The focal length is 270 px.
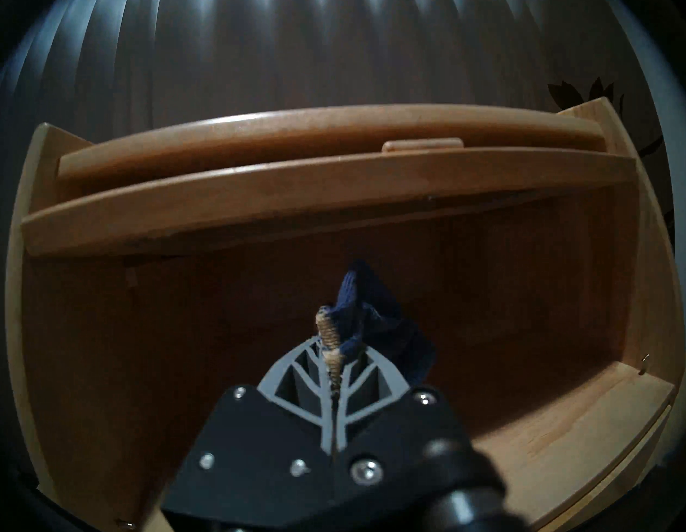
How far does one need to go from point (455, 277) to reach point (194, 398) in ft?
1.345

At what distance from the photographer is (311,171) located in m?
0.105

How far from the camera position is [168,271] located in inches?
9.69

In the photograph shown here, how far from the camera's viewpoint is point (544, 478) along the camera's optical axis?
110 mm

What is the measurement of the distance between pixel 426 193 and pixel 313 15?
130.8cm

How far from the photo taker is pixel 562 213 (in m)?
0.232

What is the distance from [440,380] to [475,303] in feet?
0.712

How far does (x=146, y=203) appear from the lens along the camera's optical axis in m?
0.094

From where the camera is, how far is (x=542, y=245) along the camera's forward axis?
263mm

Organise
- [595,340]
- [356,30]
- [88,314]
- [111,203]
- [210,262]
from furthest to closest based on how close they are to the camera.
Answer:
[356,30], [210,262], [595,340], [88,314], [111,203]

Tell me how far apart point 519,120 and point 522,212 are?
0.166 metres

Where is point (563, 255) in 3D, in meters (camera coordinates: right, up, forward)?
(0.221, 0.011, 0.240)

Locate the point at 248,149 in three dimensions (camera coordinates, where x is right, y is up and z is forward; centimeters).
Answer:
(-4.6, 5.7, 12.4)

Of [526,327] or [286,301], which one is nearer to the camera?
[526,327]

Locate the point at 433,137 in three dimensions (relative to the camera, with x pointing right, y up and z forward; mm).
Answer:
(50, 71, 140)

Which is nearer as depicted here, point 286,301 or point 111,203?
point 111,203

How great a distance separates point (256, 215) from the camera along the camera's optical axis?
10.6 centimetres

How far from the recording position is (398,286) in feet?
1.494

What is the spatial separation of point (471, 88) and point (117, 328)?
4.757 feet

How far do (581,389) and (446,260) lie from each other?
0.317 meters

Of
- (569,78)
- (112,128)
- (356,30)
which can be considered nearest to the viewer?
(112,128)

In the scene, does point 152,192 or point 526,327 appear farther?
point 526,327

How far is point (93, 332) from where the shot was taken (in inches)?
4.94
